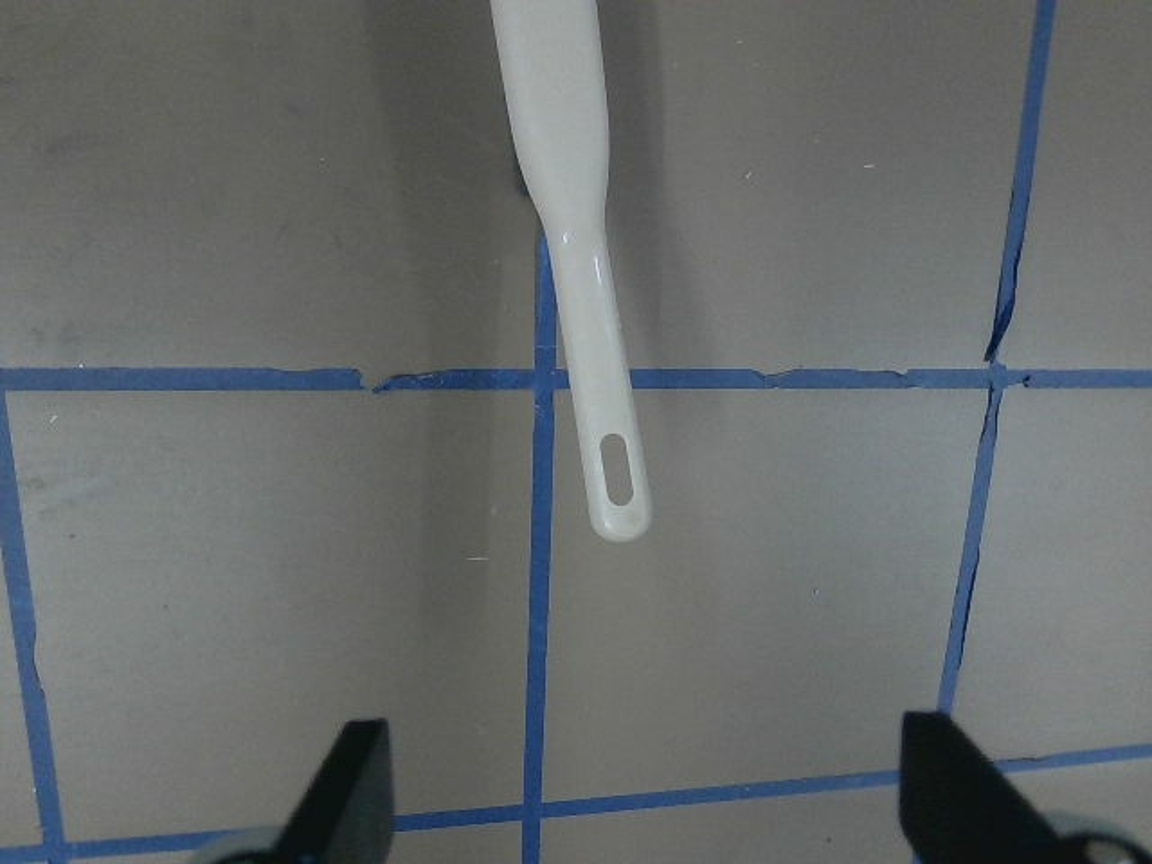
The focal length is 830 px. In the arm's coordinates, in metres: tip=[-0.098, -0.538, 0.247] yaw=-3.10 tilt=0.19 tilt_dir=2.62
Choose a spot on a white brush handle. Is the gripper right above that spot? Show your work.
White brush handle: at (546, 36)
Going straight down, the gripper lands at: (520, 454)
Gap right in the picture ≈ 0.008 m
Gap up in the picture ≈ 0.172 m
Picture right, in the arm's axes = (cos(yaw), sin(yaw)) = (cos(-3.10), sin(-3.10)) = (-0.999, -0.042)
Picture up, in the arm's axes = (-sin(yaw), cos(yaw)) = (0.042, -0.999)
Move = gap right × picture right + gap up × picture up = 0.008 × (-0.999, -0.042) + 0.172 × (0.042, -0.999) = (-0.001, -0.172) m
New position = tip + move = (-0.098, -0.538) + (-0.001, -0.172) = (-0.099, -0.710) m
Length of the move = √((-0.001)² + (-0.172)²) = 0.172 m
Lined up (within 0.02 m)? 0.172 ≥ 0.02, so no
